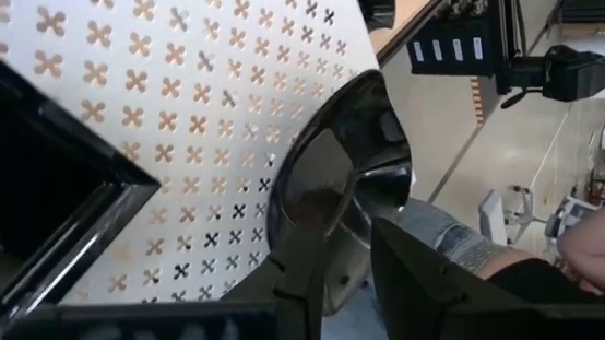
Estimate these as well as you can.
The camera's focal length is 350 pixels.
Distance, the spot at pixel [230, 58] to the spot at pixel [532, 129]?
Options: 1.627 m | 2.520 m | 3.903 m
3.903 m
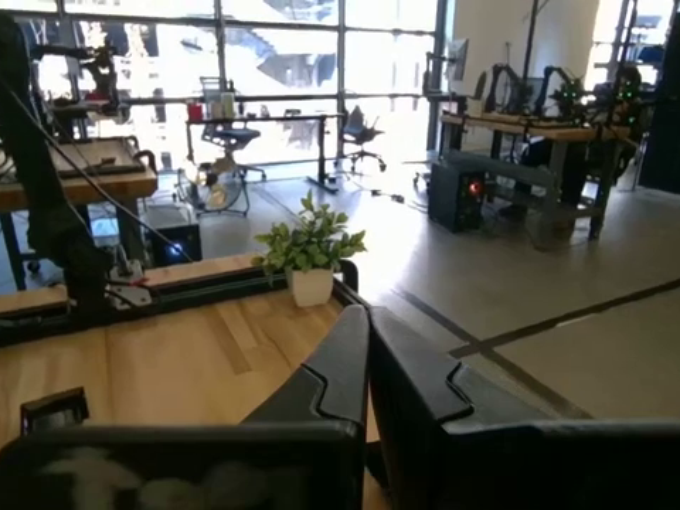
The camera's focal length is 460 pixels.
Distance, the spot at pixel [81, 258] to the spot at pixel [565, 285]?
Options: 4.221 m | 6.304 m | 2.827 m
2.827 m
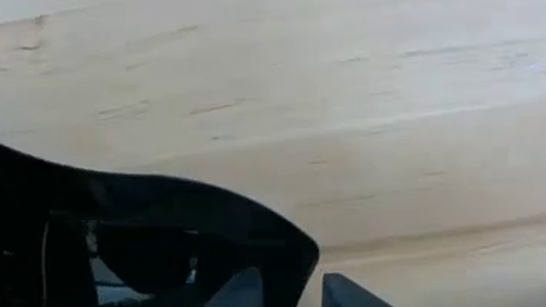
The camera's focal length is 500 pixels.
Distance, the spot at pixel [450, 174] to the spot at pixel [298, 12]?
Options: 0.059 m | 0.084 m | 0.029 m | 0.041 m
0.059 m
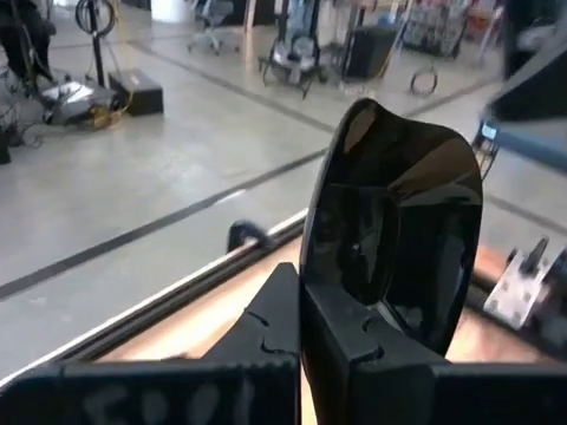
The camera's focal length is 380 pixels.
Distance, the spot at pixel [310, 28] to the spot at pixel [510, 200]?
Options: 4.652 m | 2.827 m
2.827 m
